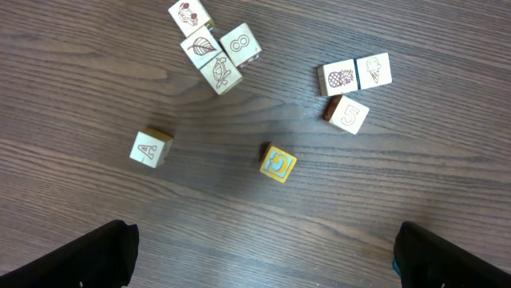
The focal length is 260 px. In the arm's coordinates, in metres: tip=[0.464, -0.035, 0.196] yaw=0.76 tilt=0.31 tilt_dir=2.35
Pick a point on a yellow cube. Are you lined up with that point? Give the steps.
Yellow cube: at (279, 161)
Going straight down, the gripper lands at: (257, 148)
Offset right in the picture ≈ 0.023 m
Offset up in the picture ≈ -0.008 m
Picture right, in the arm's axes = (cos(yaw), sin(yaw)) = (cos(0.76), sin(0.76)) = (0.725, 0.689)
Picture up, in the arm's axes = (-sin(yaw), cos(yaw)) = (-0.689, 0.725)
Move = offset right × picture right + offset up × picture up = 0.023 × (0.725, 0.689) + (-0.008) × (-0.689, 0.725) = (0.022, 0.010) m
Target = tip + move = (0.464, -0.035) + (0.022, 0.010) = (0.486, -0.025) m
Length of the move = √(0.022² + 0.010²) = 0.024 m
Lined up (within 0.02 m)? 0.024 ≥ 0.02, so no
